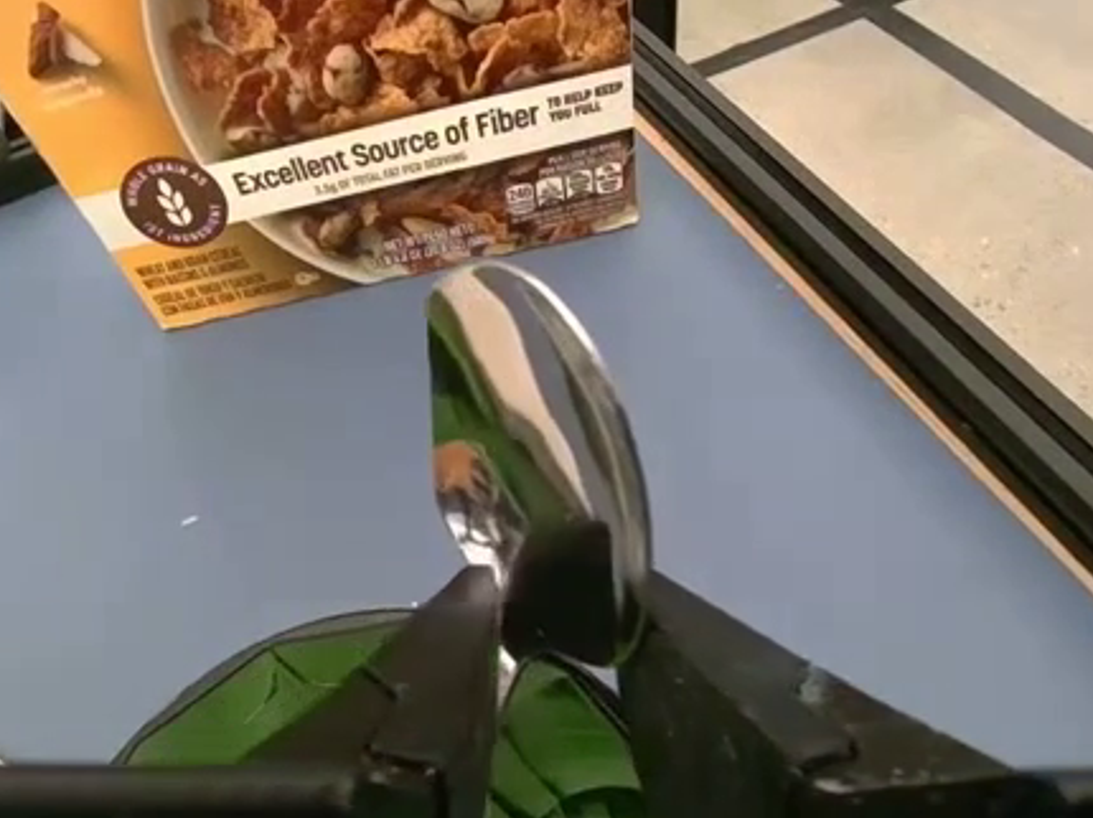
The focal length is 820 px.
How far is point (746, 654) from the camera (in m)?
0.075
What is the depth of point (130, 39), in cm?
24.4
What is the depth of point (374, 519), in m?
0.261
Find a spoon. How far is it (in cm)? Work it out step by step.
Position in the image: (537, 473)
Endpoints: (489, 264), (577, 659)
Span in the image = √((577 - 489)² + (659 - 264)²) = 405 px
Real span ≈ 5.3 cm
Depth = focal length × real span / span in the image = 820 × 5.3 / 405 = 10.7 cm
